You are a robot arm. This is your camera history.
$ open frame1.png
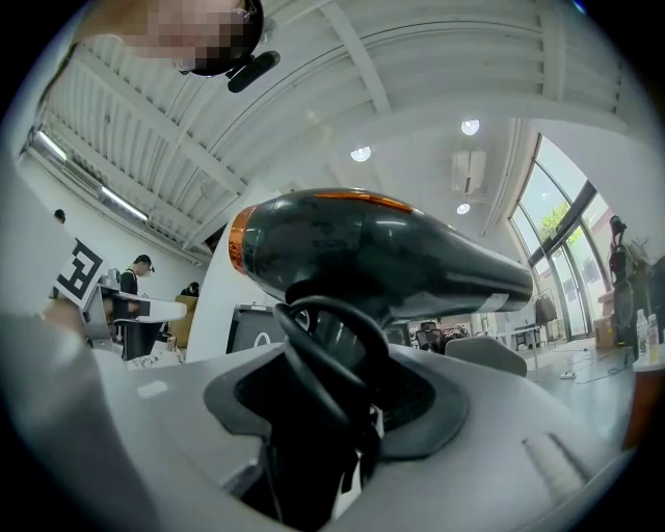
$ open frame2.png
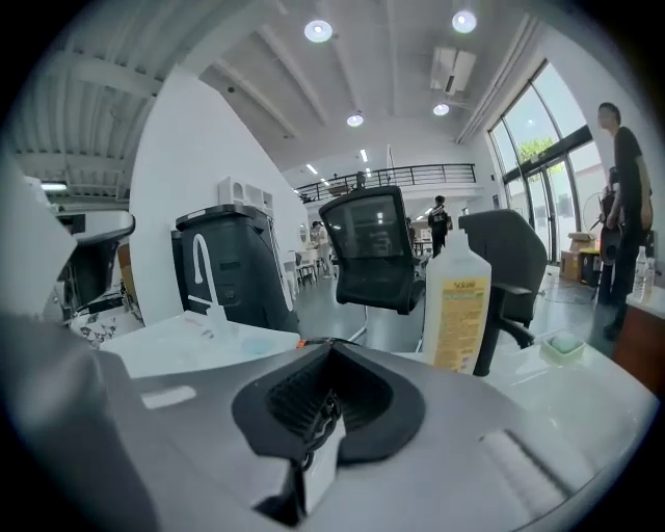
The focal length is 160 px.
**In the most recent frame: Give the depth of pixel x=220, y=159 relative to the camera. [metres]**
approximately 1.7m

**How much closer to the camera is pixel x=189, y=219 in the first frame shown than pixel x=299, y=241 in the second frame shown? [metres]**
1.5m

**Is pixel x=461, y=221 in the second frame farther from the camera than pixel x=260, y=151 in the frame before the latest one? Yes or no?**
no

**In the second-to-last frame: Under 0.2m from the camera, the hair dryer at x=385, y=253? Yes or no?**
yes

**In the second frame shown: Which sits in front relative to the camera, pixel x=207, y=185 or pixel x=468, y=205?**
pixel x=207, y=185

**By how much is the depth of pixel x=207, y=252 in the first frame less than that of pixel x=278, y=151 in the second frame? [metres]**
2.4m

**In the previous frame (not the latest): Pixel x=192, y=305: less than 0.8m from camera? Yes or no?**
no

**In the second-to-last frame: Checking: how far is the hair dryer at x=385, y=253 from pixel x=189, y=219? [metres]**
approximately 3.7m

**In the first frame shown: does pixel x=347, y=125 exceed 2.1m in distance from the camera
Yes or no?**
no

